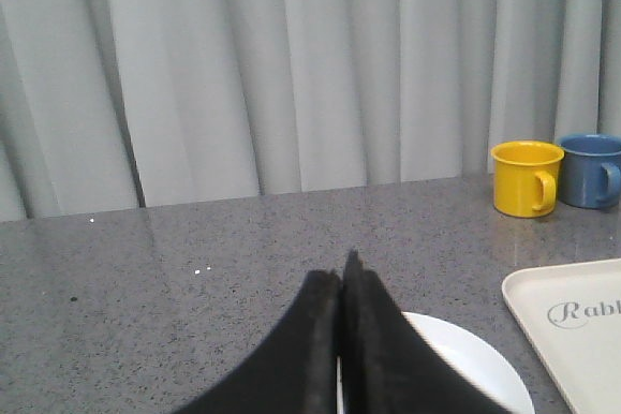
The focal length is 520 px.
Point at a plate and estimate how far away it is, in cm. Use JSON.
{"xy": [472, 367], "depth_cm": 37.3}
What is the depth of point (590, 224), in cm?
57.5
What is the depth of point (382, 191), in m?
0.70
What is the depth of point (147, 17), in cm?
61.6
